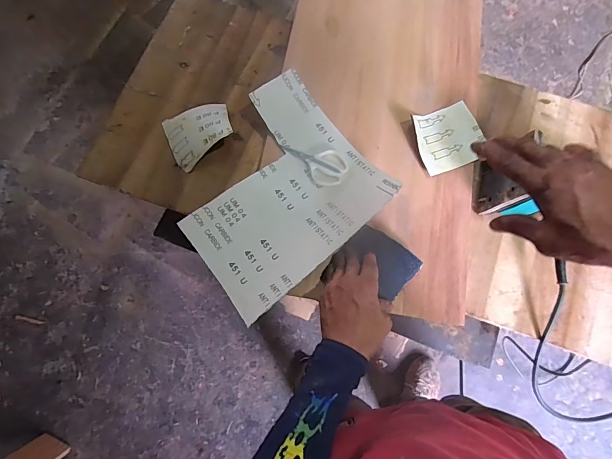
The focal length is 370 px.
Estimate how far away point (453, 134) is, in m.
0.610
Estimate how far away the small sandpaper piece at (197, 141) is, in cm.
63.7
